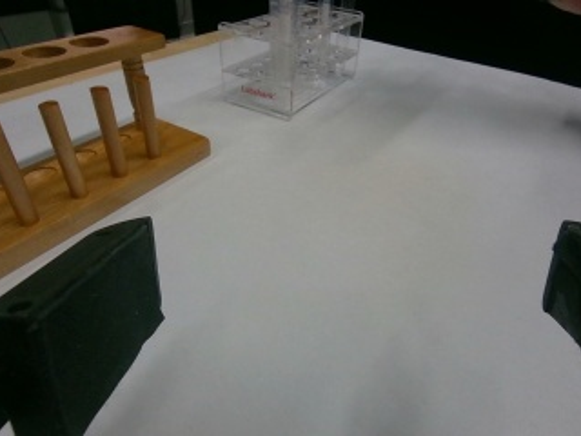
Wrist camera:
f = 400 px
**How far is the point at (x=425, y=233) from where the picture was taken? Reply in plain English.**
Measured from the camera, the point at (x=425, y=233) is 10.0 inches away.

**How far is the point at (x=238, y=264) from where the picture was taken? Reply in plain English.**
Measured from the camera, the point at (x=238, y=264) is 9.0 inches away.

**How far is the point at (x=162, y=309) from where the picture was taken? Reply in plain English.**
Measured from the camera, the point at (x=162, y=309) is 8.0 inches away.

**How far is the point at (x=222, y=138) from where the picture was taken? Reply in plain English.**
Measured from the camera, the point at (x=222, y=138) is 13.6 inches away.

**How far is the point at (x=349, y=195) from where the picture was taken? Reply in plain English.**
Measured from the camera, the point at (x=349, y=195) is 11.2 inches away.

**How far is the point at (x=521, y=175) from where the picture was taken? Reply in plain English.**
Measured from the camera, the point at (x=521, y=175) is 12.4 inches away.

